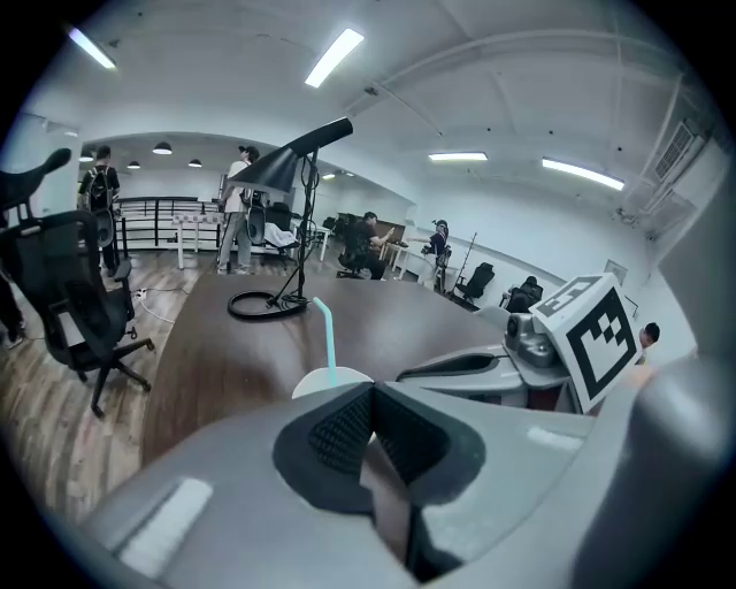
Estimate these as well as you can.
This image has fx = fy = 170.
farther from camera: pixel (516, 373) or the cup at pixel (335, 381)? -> cup at pixel (335, 381)
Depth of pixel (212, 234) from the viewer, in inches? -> 95.9
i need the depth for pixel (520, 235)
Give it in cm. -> 290.6
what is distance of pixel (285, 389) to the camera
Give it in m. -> 0.237
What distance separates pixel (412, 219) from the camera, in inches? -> 188.5
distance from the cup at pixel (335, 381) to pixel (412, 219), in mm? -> 5351
